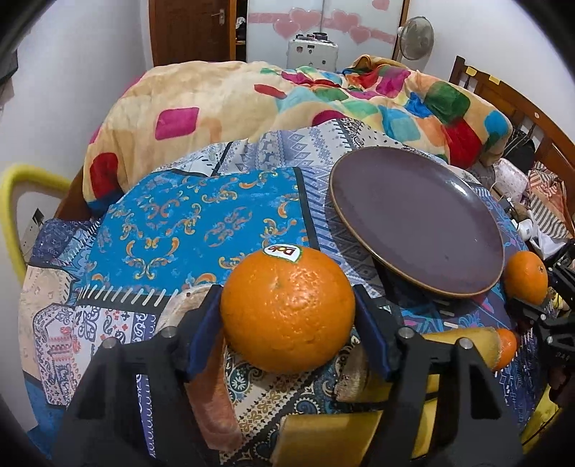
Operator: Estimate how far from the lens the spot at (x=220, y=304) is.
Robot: 4 inches
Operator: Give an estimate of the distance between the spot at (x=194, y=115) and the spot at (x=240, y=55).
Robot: 65 inches
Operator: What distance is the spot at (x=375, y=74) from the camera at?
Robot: 29 inches
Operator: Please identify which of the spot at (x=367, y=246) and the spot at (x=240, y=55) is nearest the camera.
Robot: the spot at (x=367, y=246)
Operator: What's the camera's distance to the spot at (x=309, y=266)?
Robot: 4 inches
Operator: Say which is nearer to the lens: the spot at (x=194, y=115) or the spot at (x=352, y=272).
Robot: the spot at (x=352, y=272)
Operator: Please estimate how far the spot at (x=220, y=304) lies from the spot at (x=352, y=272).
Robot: 4 inches
